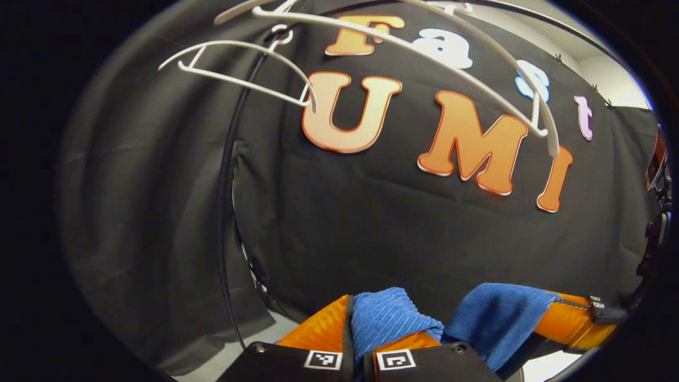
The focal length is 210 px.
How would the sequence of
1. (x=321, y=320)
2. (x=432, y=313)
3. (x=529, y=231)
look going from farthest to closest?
(x=432, y=313) → (x=529, y=231) → (x=321, y=320)

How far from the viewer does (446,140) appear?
21.92 inches

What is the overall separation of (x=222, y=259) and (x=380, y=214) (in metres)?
0.495

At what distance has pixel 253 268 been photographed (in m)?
0.842

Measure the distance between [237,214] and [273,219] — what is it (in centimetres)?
15.5

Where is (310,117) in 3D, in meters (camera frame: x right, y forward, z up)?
(-0.107, 0.679, 0.290)

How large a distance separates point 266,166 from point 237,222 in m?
0.286

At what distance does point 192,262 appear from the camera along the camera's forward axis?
57.8cm

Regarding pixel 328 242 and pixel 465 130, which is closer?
pixel 465 130

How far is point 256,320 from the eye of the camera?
2.576ft

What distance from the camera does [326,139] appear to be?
67.8 cm

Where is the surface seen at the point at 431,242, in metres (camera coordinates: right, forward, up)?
(0.306, 0.623, -0.197)

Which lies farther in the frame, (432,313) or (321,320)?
(432,313)

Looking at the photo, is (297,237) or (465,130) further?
(297,237)

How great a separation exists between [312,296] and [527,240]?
946 mm

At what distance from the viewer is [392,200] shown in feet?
2.114

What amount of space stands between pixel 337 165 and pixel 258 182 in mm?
335

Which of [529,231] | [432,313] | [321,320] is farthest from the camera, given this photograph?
[432,313]

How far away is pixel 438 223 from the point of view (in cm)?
60.8

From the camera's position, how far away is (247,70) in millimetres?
660

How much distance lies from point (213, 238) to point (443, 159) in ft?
2.879

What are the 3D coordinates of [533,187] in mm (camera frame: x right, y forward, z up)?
(680, 492, 26)

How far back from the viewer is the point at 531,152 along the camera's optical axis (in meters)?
0.479
